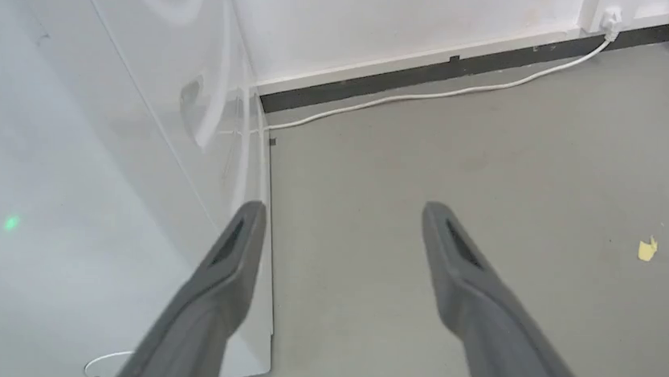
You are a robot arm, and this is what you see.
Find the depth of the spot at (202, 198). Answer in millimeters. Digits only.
304
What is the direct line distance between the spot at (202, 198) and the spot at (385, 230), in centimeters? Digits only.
33.4
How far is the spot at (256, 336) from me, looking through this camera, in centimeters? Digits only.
40.1
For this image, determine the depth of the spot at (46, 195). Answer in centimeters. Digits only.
20.6
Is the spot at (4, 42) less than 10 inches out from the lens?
yes
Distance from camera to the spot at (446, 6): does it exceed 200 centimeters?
no
